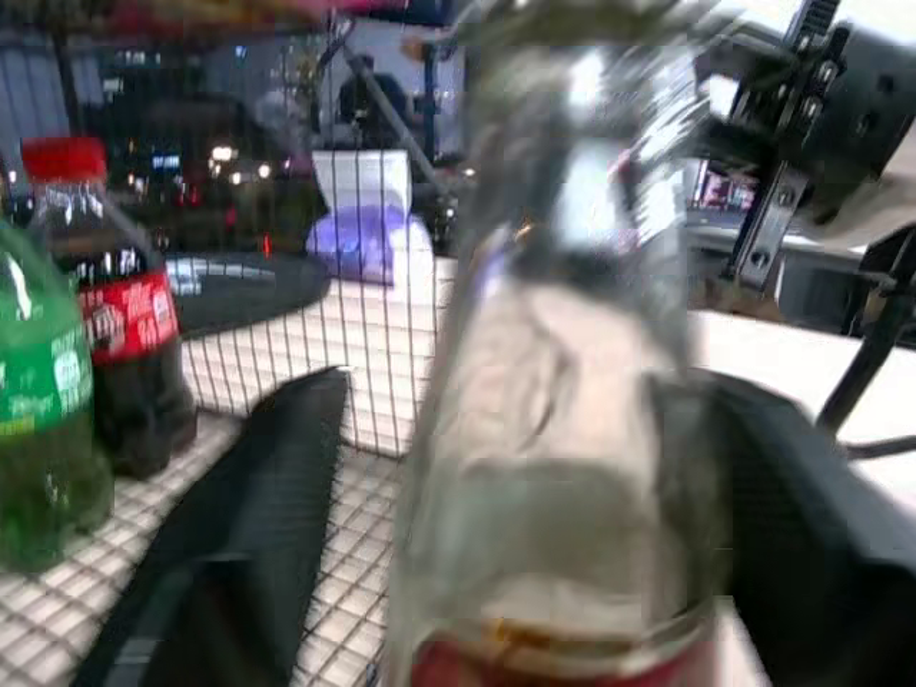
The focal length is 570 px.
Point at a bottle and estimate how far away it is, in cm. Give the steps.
Location: (145, 404)
Edges: (60, 139), (169, 458)
Size in pixels = √((169 − 60)² + (458 − 139)²) = 337 px
Physical size ≈ 15.6 cm
Depth = focal length × physical size ÷ size in pixels = 570 × 15.6 ÷ 337 = 26.4 cm
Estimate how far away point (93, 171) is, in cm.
24.5
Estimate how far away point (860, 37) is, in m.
0.154
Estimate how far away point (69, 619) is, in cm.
20.2
